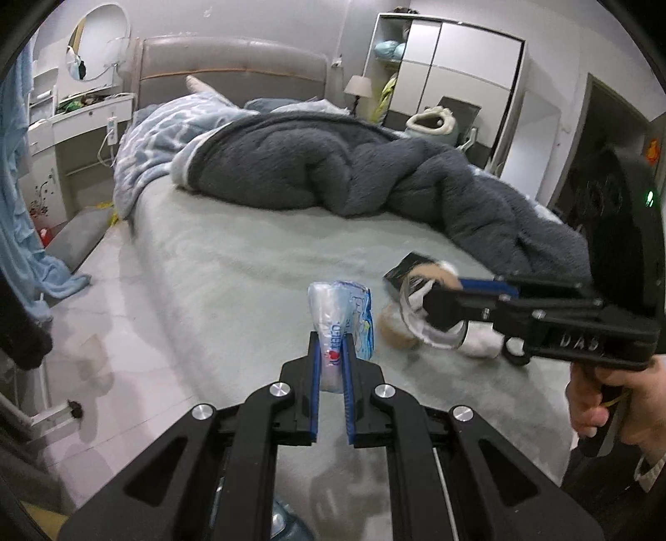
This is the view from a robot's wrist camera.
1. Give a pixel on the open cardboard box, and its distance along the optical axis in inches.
I'd need a view that shows the open cardboard box, and this one doesn't.
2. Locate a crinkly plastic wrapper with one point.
(341, 316)
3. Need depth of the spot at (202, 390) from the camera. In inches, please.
Its depth is about 9.5 in.
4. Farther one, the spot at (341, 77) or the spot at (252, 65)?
Probably the spot at (341, 77).
